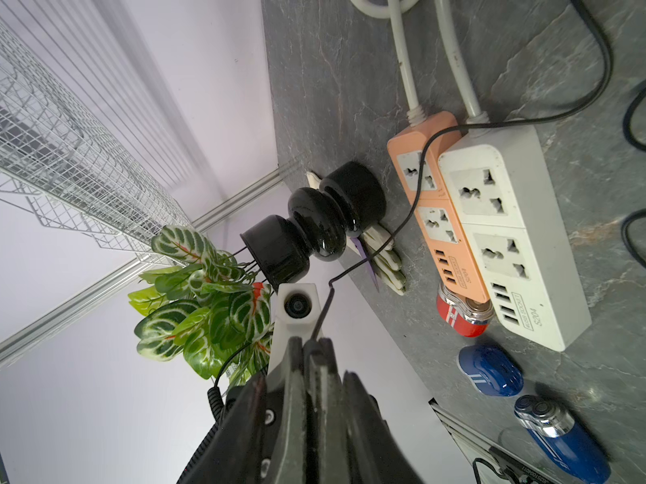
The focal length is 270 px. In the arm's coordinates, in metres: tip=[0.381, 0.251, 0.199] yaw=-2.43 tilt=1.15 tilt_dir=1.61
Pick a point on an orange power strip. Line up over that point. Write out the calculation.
Orange power strip: pixel (435, 212)
Going straight down, the gripper lands at: (308, 386)
Gap right in the picture: about -0.024 m, after correcting for the viewing angle (in raw pixels, the point is right of the landing spot)
Gap up in the picture: about -0.110 m, after correcting for the viewing angle (in raw pixels, the point is above the landing spot)
Picture right, in the arm's axes = (cos(yaw), sin(yaw)) = (cos(-2.43), sin(-2.43)) = (-0.757, -0.653)
Picture up, in the arm's axes = (-sin(yaw), cos(yaw)) = (0.653, -0.757)
Move = gap right * picture right + gap up * picture up = -0.024 * (-0.757, -0.653) + (-0.110) * (0.653, -0.757) = (-0.054, 0.099) m
Goal = tip + move = (0.381, 0.251) + (-0.054, 0.099) = (0.327, 0.350) m
Length of the move = sqrt((-0.054)^2 + 0.099^2) = 0.113 m
Already lined up (within 0.02 m)? 0.113 >= 0.02, so no
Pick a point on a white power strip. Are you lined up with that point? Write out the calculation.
White power strip: pixel (492, 167)
Going straight down, the gripper lands at: (308, 386)
Gap right in the picture: about -0.022 m, after correcting for the viewing angle (in raw pixels, the point is right of the landing spot)
Gap up in the picture: about -0.041 m, after correcting for the viewing angle (in raw pixels, the point is above the landing spot)
Picture right, in the arm's axes = (cos(yaw), sin(yaw)) = (cos(-2.43), sin(-2.43)) = (-0.757, -0.653)
Picture up, in the arm's axes = (-sin(yaw), cos(yaw)) = (0.653, -0.757)
Move = gap right * picture right + gap up * picture up = -0.022 * (-0.757, -0.653) + (-0.041) * (0.653, -0.757) = (-0.010, 0.045) m
Goal = tip + move = (0.381, 0.251) + (-0.010, 0.045) = (0.371, 0.296) m
Length of the move = sqrt((-0.010)^2 + 0.045^2) = 0.046 m
Lined up (within 0.02 m)? 0.046 >= 0.02, so no
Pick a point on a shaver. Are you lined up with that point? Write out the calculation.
Shaver: pixel (562, 437)
Going straight down, the gripper lands at: (308, 386)
Gap right in the picture: about 0.200 m
Gap up in the picture: about -0.194 m
Picture right, in the arm's axes = (cos(yaw), sin(yaw)) = (cos(-2.43), sin(-2.43)) = (-0.757, -0.653)
Picture up, in the arm's axes = (-sin(yaw), cos(yaw)) = (0.653, -0.757)
Move = gap right * picture right + gap up * picture up = 0.200 * (-0.757, -0.653) + (-0.194) * (0.653, -0.757) = (-0.278, 0.016) m
Goal = tip + move = (0.381, 0.251) + (-0.278, 0.016) = (0.103, 0.267) m
Length of the move = sqrt((-0.278)^2 + 0.016^2) = 0.278 m
Lined up (within 0.02 m)? 0.278 >= 0.02, so no
